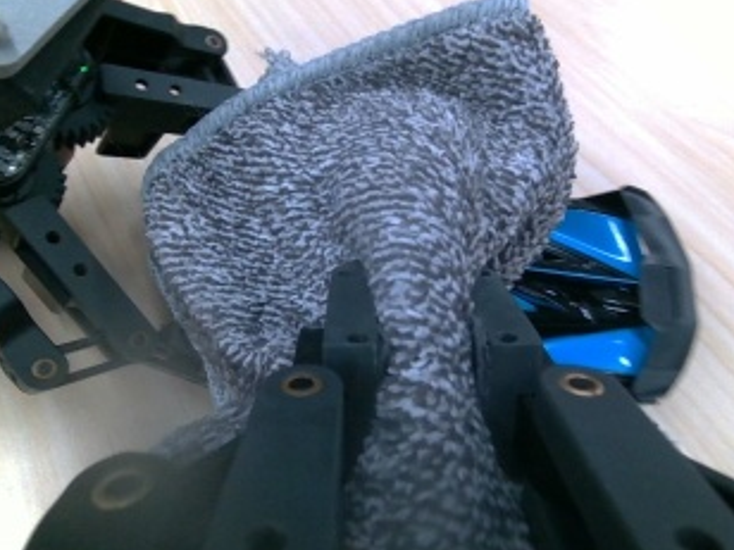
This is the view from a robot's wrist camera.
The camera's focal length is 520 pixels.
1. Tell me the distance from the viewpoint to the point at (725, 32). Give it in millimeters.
234 mm
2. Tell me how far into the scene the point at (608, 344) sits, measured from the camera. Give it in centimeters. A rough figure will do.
14 cm
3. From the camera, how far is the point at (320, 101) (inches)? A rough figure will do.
4 in
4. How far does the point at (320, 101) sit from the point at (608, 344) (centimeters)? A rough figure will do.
10 cm
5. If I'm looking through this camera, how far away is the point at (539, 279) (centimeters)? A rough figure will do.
15 cm
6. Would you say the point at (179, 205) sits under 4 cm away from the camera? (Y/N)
N
